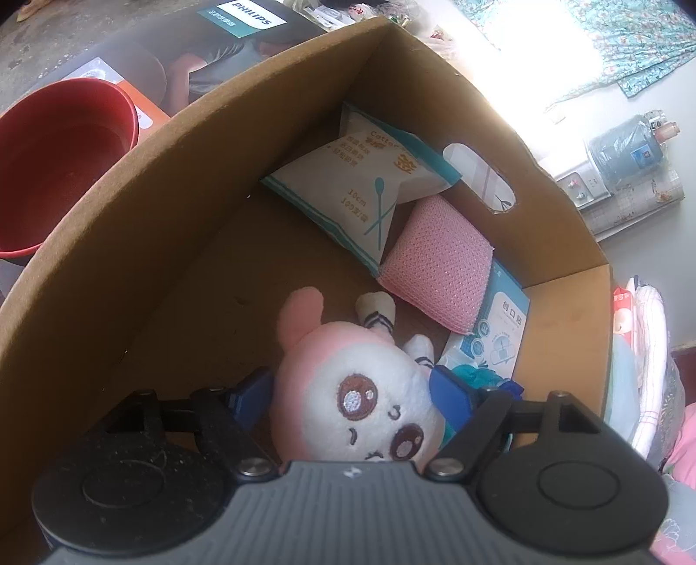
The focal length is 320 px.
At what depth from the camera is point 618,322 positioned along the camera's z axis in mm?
455

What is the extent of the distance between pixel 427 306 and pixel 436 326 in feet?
0.083

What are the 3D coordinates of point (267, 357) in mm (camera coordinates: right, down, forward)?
(-52, 37, 193)

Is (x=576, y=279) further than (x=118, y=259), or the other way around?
(x=576, y=279)

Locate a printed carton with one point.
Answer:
(244, 26)

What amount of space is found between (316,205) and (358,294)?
2.74 inches

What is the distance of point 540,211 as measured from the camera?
0.243 metres

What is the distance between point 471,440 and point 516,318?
0.246 m

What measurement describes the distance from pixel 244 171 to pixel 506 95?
5.832ft

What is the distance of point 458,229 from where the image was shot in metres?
0.258

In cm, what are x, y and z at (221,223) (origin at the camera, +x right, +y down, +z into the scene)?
(-8.3, -4.7, 19.1)

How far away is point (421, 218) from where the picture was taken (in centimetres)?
24.4

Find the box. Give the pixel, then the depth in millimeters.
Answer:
(129, 244), 94 millimeters

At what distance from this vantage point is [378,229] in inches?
8.45

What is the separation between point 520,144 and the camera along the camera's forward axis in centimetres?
20.8

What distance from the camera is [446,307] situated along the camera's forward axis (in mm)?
235

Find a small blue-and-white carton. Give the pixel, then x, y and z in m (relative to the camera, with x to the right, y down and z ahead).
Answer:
(504, 322), at (0.138, 0.023, 0.272)

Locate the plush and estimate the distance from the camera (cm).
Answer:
(348, 391), 13.3 cm

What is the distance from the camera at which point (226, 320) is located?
187mm

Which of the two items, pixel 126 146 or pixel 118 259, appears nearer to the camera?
pixel 118 259
